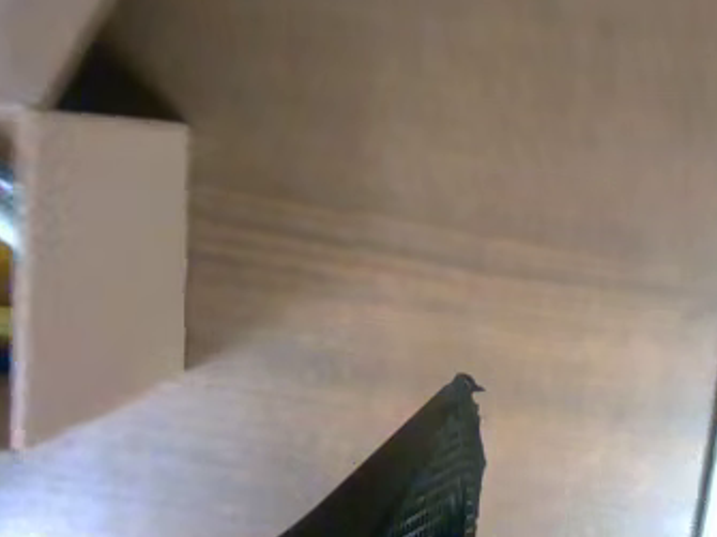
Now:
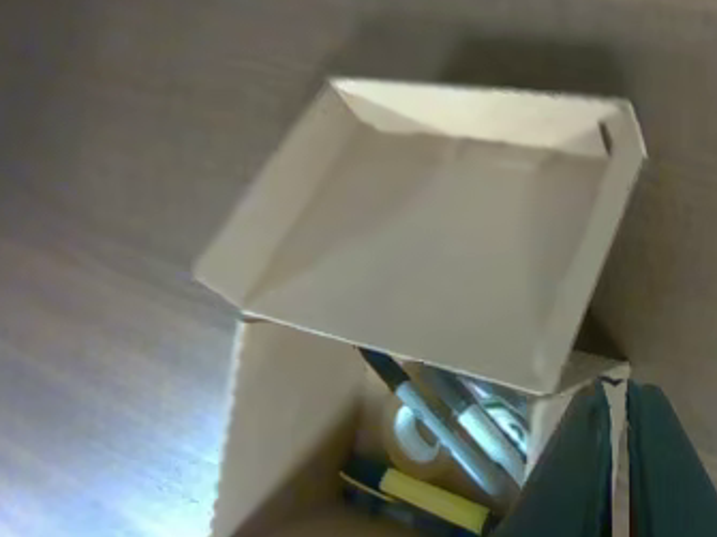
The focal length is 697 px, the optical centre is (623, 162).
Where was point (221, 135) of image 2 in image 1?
out of view
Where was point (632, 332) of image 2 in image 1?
[190, 96]
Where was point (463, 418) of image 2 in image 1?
out of view
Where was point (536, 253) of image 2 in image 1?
out of view
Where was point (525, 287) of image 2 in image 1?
[8, 14]
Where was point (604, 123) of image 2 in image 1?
out of view
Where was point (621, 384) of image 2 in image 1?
[181, 148]
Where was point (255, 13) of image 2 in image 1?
out of view
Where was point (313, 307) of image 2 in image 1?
out of view
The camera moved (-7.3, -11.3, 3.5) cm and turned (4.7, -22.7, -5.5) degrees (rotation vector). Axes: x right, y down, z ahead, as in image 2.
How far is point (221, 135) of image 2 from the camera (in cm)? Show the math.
Match in image 1: out of view, so can't triangulate
Estimated depth ≈ 53.7 cm
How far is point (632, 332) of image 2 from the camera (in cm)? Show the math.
Match in image 1: (190, 96)
Lens distortion: small
Corrected for the turn = (190, 96) rotated by (-4.7, 22.7, 5.5) degrees = (516, 136)
Disparity in y = 136 - 332 = -196 px
Pixels from centre = 136 - 162 = -26 px
Depth = (focal length × move down - pixels from centre × move ahead) / disparity = (697 × (-11.3) - (-26) × 3.5) / (-196) = (-7876.1 - (-91)) / (-196) = -7785.1 / (-196) = 39.7 cm
